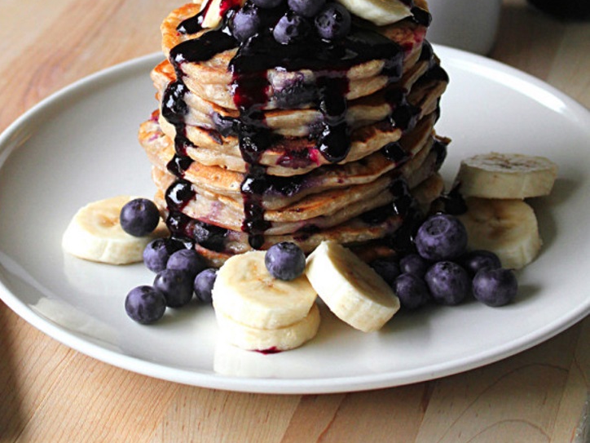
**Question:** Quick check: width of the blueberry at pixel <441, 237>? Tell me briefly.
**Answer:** The blueberry at pixel <441, 237>: about 0.017 m.

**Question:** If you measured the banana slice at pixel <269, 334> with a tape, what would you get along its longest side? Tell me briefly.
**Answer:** About 0.030 m, I think.

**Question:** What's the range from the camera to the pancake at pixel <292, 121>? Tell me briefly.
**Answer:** Close to 0.528 m.

